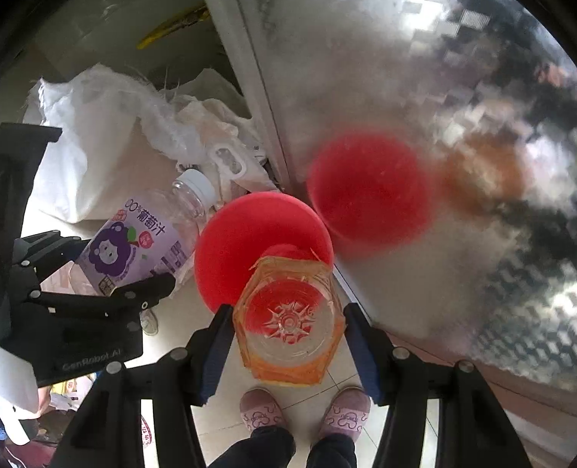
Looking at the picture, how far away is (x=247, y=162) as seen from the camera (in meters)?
0.375

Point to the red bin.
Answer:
(262, 244)

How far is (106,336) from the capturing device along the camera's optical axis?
0.289ft

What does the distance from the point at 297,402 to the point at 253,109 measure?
2.103 feet

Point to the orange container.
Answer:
(288, 324)

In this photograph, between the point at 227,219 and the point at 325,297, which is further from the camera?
the point at 227,219

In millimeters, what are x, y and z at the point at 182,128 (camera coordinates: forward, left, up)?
(283, 150, 153)

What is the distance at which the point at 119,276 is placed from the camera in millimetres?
126

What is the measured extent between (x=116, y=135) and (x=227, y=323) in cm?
28.0

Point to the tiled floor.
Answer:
[432,438]

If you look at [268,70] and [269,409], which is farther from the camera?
[269,409]

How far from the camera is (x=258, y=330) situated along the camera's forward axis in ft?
0.309

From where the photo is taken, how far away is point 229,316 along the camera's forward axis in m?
0.103

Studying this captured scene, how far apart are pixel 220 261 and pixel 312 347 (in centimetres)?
34.3

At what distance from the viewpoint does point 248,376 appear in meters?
0.529

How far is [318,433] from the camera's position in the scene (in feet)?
1.389

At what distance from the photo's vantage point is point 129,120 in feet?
0.745

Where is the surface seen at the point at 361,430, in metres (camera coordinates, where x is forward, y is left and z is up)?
(0.419, -0.192, -0.511)

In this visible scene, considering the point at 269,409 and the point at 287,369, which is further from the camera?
the point at 269,409

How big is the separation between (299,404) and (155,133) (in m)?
0.668
